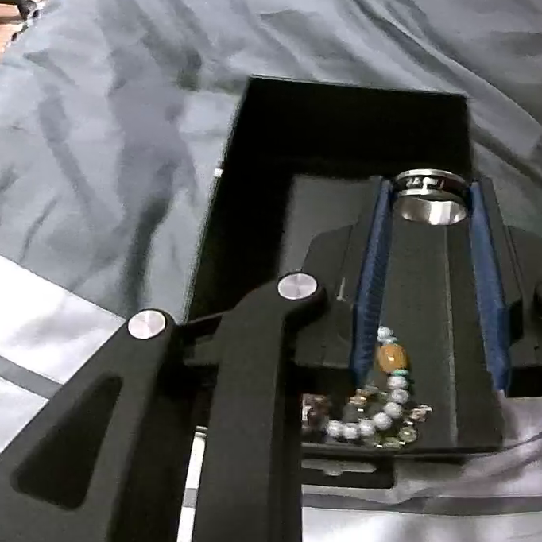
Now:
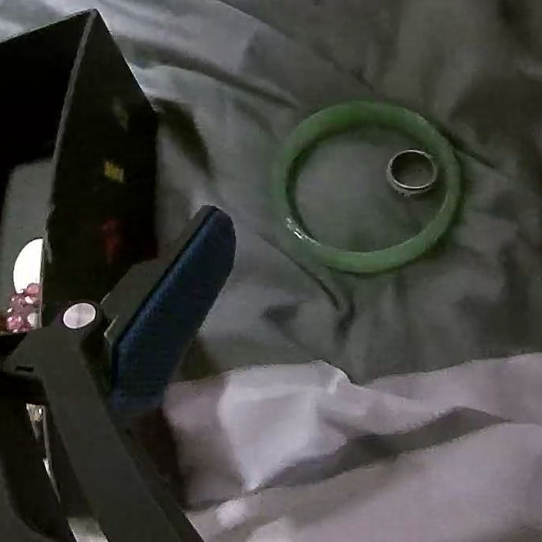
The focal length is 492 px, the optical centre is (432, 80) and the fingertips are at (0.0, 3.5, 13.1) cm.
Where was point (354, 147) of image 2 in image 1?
out of view
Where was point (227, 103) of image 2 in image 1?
[513, 181]
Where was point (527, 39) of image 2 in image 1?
out of view
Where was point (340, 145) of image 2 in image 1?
out of view
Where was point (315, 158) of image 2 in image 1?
out of view
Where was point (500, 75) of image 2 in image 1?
out of view
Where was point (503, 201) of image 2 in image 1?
out of view
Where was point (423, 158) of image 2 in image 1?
out of view
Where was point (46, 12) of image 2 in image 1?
[341, 47]
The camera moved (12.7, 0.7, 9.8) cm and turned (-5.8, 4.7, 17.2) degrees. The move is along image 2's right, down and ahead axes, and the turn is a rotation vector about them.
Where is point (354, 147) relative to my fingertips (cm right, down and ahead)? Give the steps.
Same point in image 1: out of view, so can't triangulate
Estimated depth ≈ 20.2 cm
Right of the camera = (x − centre x) × depth / focal length = (354 − 432) × 20.2 / 492 = -3.2 cm
Down from the camera = (y − centre y) × depth / focal length = (147 − 80) × 20.2 / 492 = 2.8 cm
From the fingertips = (right, down, depth) − fingertips = (-3.2, 2.8, 20.2) − (0.0, 3.5, 13.1) = (-3.2, -0.7, 7.1) cm
Between the fingers? no
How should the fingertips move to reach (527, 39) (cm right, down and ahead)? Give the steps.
Same point in image 1: out of view, so can't triangulate
Estimated depth ≈ 22.4 cm
Right of the camera = (x − centre x) × depth / focal length = (527 − 432) × 22.4 / 492 = 4.3 cm
Down from the camera = (y − centre y) × depth / focal length = (39 − 80) × 22.4 / 492 = -1.9 cm
From the fingertips = (right, down, depth) − fingertips = (4.3, -1.9, 22.4) − (0.0, 3.5, 13.1) = (4.3, -5.4, 9.3) cm
Between the fingers? no
